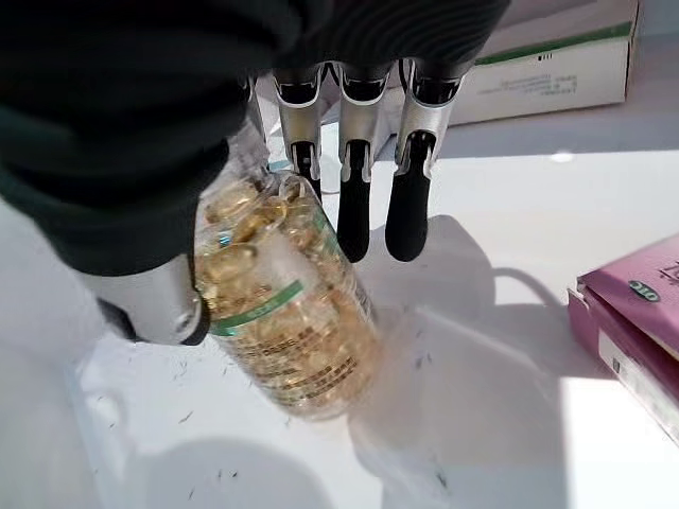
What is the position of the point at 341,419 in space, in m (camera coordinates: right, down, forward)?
(0.002, 0.061, 0.123)

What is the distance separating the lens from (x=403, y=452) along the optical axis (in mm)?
106

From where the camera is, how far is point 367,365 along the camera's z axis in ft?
0.410

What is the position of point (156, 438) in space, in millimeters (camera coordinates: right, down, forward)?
(-85, 87, 156)

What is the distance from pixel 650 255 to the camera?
92mm

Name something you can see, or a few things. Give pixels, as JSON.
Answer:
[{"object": "capsule bottle", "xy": [288, 301]}]

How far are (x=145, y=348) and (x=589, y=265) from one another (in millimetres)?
237

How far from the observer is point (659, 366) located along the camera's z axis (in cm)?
7.4

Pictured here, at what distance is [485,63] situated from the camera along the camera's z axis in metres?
0.206

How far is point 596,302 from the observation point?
87 mm

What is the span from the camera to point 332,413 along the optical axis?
123 millimetres

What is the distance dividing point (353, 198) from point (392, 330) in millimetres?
57

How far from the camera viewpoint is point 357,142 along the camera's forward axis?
12.5 centimetres
